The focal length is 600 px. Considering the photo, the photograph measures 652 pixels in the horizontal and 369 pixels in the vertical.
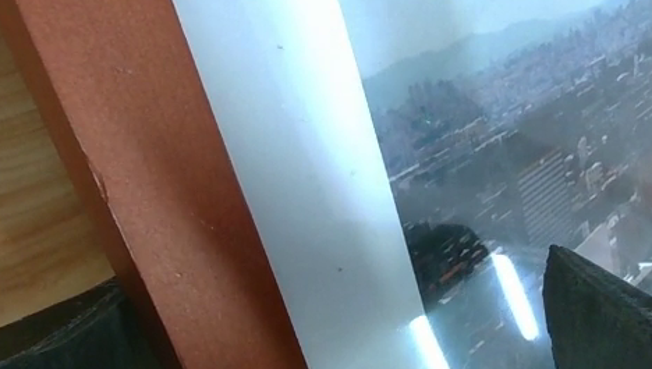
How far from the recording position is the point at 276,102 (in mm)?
124

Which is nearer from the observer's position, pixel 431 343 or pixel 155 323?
pixel 155 323

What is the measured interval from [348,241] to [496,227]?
5.0 centimetres

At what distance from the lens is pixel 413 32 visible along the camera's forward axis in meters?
0.140

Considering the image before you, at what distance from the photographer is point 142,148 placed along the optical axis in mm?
103

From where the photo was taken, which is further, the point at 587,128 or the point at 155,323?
the point at 587,128

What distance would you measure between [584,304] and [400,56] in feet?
0.222

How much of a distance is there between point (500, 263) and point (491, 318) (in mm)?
15

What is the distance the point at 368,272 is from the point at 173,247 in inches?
1.97

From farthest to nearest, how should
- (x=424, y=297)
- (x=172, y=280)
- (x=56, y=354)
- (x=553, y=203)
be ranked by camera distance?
(x=553, y=203) > (x=424, y=297) > (x=172, y=280) > (x=56, y=354)

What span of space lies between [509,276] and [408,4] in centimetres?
8.1

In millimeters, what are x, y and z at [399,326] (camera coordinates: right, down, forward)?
(18, 35, 147)

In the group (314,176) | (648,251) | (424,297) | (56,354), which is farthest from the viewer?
(648,251)

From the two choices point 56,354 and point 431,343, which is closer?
point 56,354

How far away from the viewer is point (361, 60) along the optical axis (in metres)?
0.133

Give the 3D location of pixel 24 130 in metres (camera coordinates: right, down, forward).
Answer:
(-0.065, -0.012, 0.135)

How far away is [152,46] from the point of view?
10.3 centimetres

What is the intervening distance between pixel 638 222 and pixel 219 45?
0.531 ft

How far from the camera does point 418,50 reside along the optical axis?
14.2cm

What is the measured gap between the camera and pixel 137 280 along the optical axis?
0.360 ft

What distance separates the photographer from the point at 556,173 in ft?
0.573

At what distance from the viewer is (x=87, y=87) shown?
97 millimetres

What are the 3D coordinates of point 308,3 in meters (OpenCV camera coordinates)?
(-0.003, -0.037, 0.125)
